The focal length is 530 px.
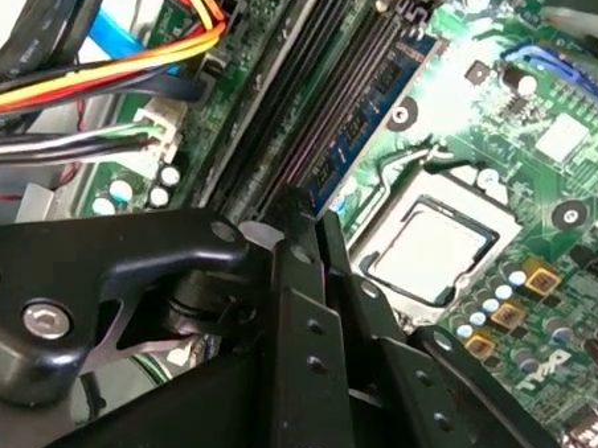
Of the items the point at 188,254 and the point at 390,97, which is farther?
the point at 390,97

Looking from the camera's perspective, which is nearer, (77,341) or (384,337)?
(77,341)

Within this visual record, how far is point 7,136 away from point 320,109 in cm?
9.1

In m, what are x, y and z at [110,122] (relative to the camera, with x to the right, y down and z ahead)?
(-0.063, -0.034, 0.174)

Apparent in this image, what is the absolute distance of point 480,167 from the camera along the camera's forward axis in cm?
18.4

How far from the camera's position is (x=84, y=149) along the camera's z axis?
5.23 inches

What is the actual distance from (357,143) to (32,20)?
0.100 m

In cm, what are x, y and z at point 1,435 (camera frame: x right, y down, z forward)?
(-3.8, 2.7, 6.3)

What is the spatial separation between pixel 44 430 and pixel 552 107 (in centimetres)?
17.2

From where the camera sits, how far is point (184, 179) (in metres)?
0.175

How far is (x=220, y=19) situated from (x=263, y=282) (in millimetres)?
67

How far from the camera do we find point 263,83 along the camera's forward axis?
0.474 ft

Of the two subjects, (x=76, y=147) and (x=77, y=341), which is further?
(x=76, y=147)

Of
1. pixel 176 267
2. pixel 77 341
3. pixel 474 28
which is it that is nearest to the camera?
pixel 77 341

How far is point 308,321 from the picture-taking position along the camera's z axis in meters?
0.096

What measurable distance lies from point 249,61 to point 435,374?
0.110 meters

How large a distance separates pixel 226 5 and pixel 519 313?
15.4 centimetres

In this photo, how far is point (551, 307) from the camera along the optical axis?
215 mm

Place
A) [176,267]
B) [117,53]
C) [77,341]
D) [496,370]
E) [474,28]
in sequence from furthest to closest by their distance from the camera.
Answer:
1. [496,370]
2. [474,28]
3. [117,53]
4. [176,267]
5. [77,341]

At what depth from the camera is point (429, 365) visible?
101 millimetres

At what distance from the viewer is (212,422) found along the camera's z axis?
72mm

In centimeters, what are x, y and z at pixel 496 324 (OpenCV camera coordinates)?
(8.0, 4.1, 21.6)

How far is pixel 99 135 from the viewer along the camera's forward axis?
137 millimetres
